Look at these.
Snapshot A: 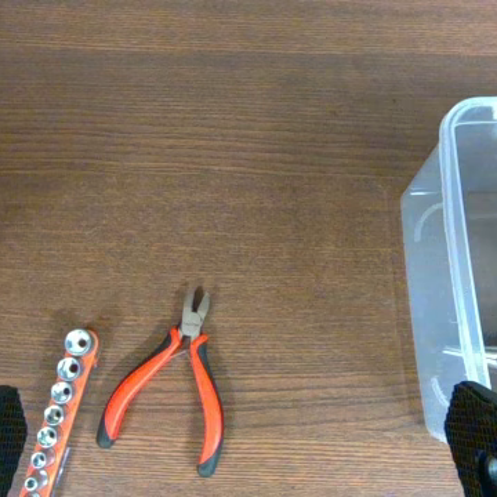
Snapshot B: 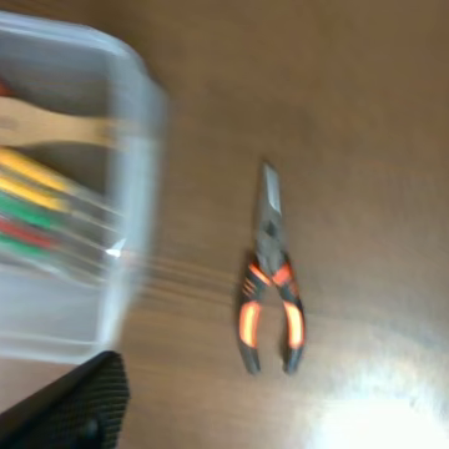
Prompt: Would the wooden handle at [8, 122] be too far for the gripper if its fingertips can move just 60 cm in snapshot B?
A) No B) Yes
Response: A

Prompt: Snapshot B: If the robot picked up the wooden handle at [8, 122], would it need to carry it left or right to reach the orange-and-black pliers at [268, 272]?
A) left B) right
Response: B

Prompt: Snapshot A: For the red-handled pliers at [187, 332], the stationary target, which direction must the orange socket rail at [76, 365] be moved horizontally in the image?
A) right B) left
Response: A

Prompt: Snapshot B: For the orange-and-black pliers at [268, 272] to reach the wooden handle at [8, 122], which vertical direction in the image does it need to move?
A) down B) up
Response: B

